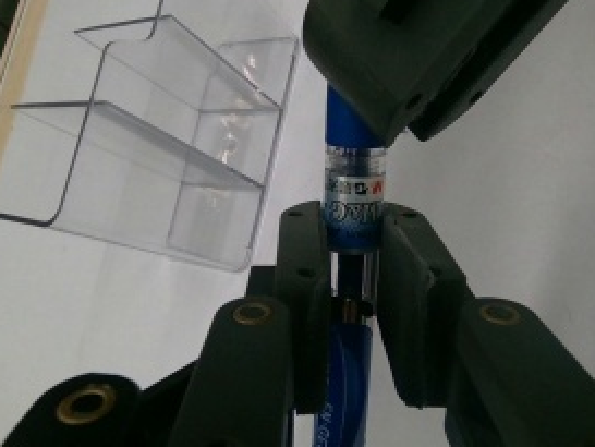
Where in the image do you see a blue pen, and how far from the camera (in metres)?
(349, 210), 0.097 metres

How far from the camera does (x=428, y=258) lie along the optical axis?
0.082 meters

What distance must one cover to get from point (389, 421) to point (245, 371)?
14.3 centimetres

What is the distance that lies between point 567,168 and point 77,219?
17.2 centimetres

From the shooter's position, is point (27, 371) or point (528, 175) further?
point (27, 371)

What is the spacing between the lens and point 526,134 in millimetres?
182

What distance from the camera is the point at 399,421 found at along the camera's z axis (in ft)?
0.593

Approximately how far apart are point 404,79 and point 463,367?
0.142 ft

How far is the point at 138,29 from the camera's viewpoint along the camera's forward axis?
0.618 feet

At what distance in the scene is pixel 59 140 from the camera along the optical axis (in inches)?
8.16

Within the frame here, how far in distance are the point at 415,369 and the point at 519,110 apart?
0.467 feet

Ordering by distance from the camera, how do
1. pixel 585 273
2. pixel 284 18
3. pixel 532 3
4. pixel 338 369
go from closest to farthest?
pixel 532 3 < pixel 338 369 < pixel 585 273 < pixel 284 18

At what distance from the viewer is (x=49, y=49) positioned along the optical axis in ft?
1.230

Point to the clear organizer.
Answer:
(149, 140)

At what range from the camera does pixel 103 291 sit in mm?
284

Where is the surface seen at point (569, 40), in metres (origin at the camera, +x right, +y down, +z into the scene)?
(0.107, -0.072, 0.182)

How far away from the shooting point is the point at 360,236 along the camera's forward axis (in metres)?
0.097

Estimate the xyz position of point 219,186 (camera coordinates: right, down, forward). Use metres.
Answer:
(-0.034, -0.016, 0.208)

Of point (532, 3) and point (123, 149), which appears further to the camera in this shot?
point (123, 149)
